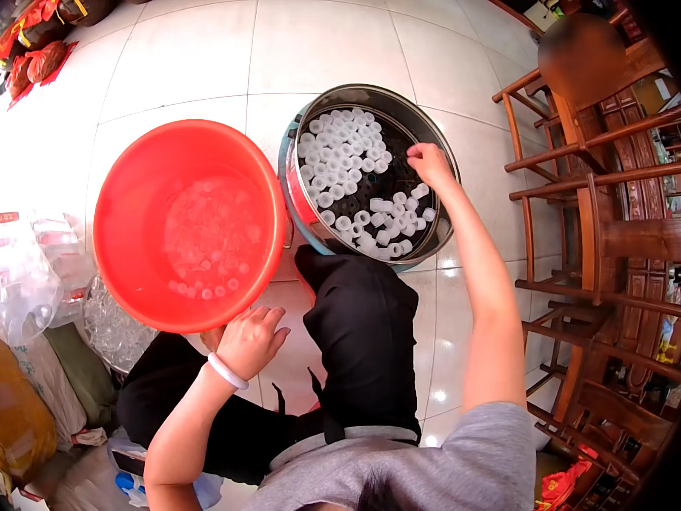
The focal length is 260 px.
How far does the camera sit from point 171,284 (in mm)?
489

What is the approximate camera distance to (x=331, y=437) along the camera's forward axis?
1.059 feet

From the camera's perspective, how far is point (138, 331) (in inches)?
19.72

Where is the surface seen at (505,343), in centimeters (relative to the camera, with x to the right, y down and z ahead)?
(19.1, 9.9, 24.2)

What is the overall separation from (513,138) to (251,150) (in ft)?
3.280

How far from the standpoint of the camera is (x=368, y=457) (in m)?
0.205

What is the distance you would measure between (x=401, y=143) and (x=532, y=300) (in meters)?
0.994

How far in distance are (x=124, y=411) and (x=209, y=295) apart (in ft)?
1.051

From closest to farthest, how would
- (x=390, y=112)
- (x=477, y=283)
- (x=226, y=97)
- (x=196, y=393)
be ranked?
(x=196, y=393), (x=477, y=283), (x=390, y=112), (x=226, y=97)

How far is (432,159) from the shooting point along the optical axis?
0.384 meters

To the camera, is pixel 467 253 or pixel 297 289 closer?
pixel 467 253

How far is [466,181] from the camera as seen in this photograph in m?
0.828

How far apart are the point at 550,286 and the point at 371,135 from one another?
0.876m

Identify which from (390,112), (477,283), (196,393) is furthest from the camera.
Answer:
(390,112)

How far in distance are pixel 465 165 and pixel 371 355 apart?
2.651 ft

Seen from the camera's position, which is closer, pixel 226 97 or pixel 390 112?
pixel 390 112

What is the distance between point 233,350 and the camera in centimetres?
28.0

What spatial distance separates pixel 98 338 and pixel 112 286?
0.340 metres

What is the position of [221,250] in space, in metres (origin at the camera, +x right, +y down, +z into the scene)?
(-0.277, -0.012, 0.569)

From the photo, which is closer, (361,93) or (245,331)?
(245,331)

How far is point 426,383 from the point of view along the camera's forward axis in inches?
32.33

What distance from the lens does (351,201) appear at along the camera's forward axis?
450 millimetres

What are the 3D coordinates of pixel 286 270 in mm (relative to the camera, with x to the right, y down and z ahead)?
(-153, 42, 725)
